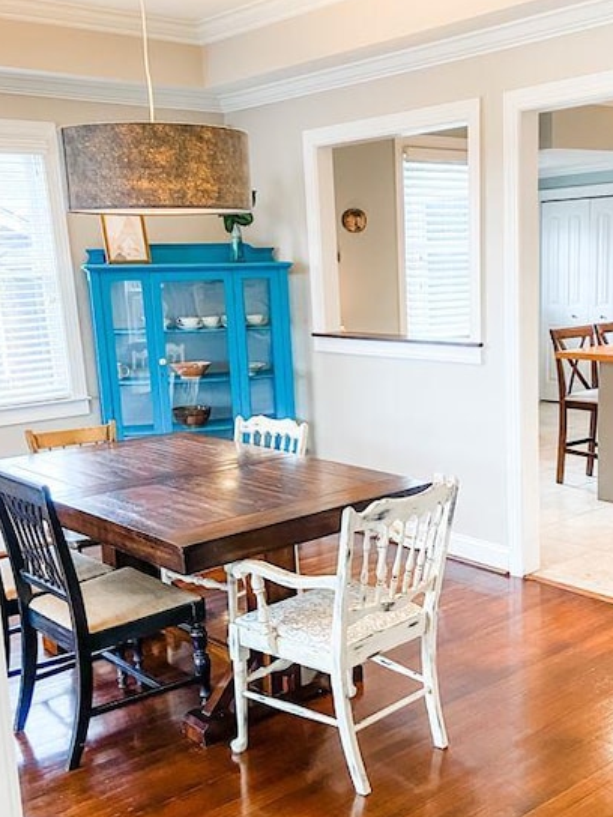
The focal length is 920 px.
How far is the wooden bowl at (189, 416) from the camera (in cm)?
529.7
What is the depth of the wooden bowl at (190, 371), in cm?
522.7
